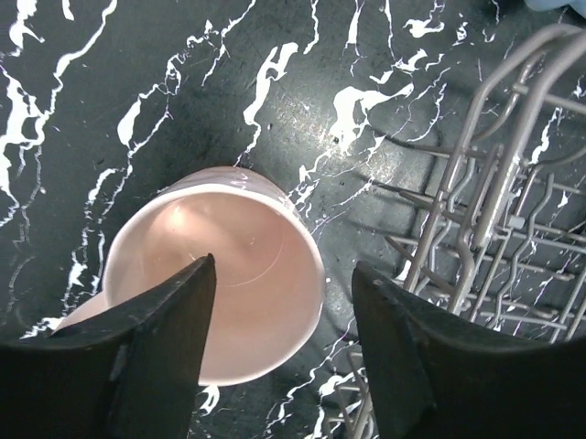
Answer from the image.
* **pixel (292,390) distance to camera (cm):** 26.2
* **distance between pixel (292,390) and pixel (535,328) (cm):** 18.9
* **depth to pixel (354,125) (cm):** 21.7
* **pixel (535,328) vs pixel (381,316) nearer:** pixel (381,316)
* **pixel (70,119) z distance from camera (cm):** 20.1
* **measured depth of pixel (406,27) (cm):** 20.6
